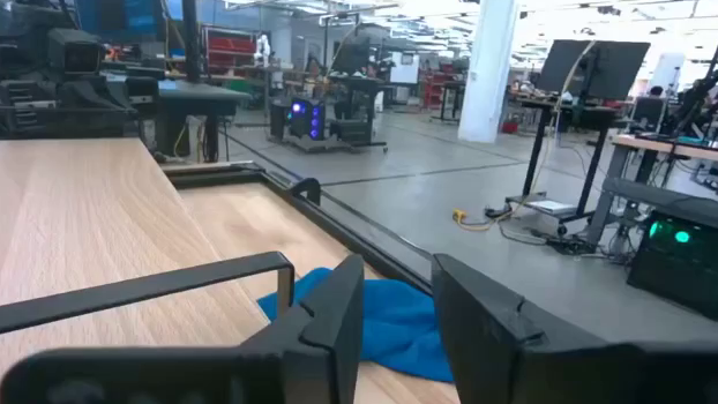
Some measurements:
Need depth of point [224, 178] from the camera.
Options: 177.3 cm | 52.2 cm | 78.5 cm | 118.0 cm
78.5 cm
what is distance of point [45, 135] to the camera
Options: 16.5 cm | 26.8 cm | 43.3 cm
43.3 cm
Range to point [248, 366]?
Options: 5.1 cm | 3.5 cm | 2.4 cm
3.5 cm
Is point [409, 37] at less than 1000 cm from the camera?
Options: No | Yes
Yes
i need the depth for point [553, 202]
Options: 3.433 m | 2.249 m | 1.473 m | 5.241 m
3.433 m
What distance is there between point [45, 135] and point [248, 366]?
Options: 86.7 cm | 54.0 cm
54.0 cm
